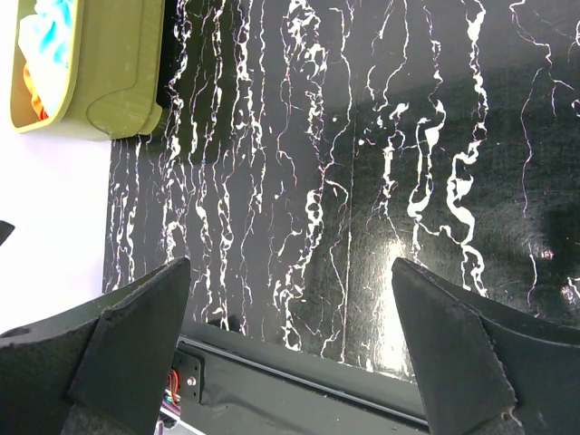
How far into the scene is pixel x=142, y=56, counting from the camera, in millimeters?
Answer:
610 millimeters
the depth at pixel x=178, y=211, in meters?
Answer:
0.61 meters
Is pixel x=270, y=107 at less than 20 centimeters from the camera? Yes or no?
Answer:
No
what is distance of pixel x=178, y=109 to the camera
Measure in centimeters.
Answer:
63 centimeters
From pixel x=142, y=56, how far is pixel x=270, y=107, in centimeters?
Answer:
29 centimeters
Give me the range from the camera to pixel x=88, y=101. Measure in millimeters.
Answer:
545 millimeters
